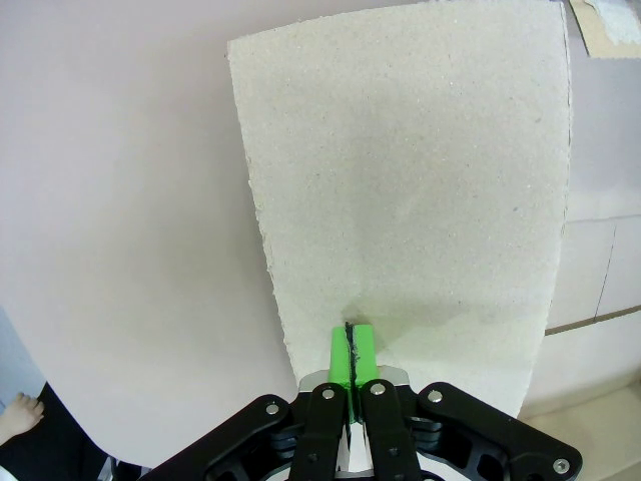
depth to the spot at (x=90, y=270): 264 millimeters
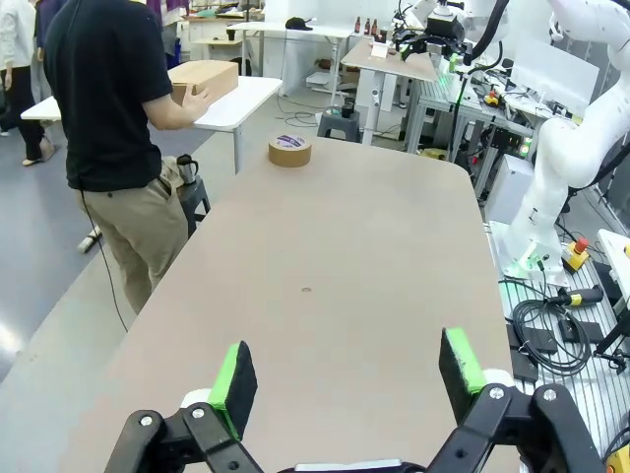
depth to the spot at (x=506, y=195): 2105 millimeters
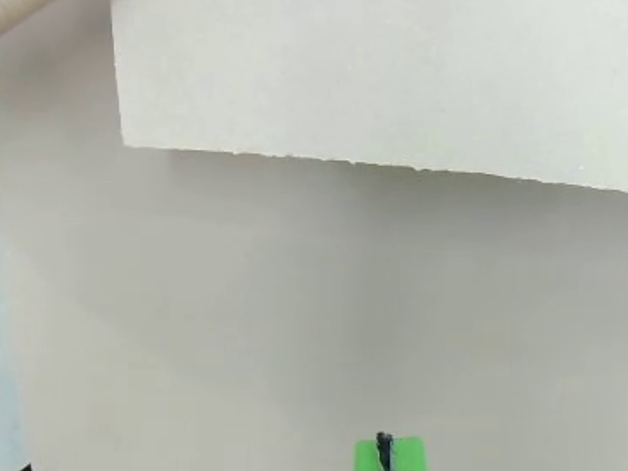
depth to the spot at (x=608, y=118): 233 millimeters
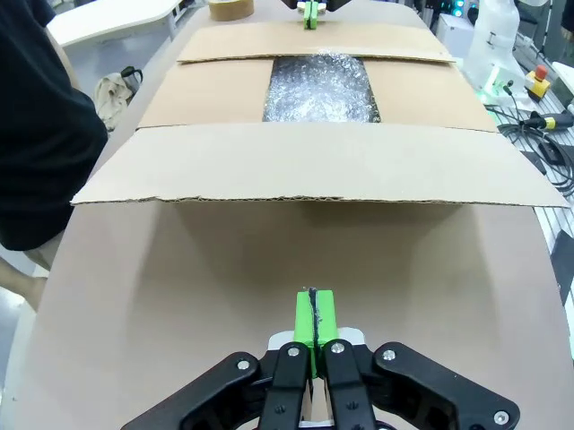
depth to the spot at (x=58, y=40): 854 millimeters
